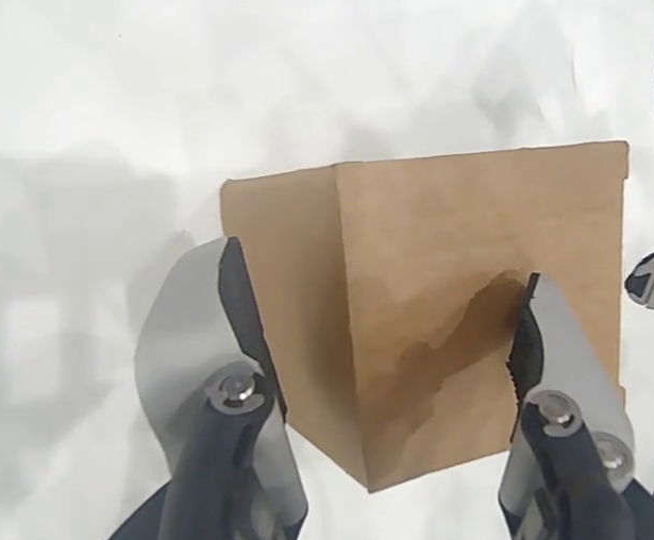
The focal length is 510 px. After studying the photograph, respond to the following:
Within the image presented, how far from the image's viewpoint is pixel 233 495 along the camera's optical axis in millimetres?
76

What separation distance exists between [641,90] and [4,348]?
0.34m

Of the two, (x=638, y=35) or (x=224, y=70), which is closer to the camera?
(x=224, y=70)

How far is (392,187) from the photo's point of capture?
11.1cm

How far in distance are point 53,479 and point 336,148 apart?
0.474 ft

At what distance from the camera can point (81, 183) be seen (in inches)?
6.29

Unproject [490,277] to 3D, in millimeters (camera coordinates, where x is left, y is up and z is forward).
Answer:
(-41, -2, 124)

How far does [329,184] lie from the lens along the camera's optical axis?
108mm

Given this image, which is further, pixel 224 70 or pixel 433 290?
pixel 224 70

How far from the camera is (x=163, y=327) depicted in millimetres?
107

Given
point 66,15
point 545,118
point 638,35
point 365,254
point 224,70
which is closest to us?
point 365,254

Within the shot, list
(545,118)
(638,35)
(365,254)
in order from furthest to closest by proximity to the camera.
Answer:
1. (638,35)
2. (545,118)
3. (365,254)

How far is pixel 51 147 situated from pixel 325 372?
4.05 inches

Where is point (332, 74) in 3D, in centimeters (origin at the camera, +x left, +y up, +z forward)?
(-0.2, 7.3, 19.4)

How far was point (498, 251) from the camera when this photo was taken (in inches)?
4.89

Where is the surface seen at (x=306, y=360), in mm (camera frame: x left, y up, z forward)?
(5, -24, 134)

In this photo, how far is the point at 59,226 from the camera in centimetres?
15.8

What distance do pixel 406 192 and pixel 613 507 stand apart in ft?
0.24

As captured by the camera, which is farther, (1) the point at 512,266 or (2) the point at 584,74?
(2) the point at 584,74

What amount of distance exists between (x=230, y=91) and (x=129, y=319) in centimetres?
8.1

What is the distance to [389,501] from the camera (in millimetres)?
223

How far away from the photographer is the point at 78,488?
0.538ft

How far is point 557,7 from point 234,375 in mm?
255
